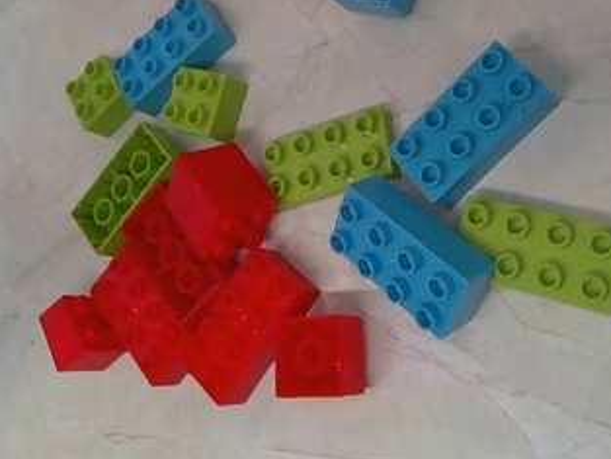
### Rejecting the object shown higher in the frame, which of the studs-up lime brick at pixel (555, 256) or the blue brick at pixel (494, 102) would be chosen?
the studs-up lime brick

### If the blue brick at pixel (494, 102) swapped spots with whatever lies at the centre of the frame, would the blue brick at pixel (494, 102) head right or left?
left

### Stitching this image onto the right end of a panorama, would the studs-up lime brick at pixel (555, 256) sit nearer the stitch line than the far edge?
no

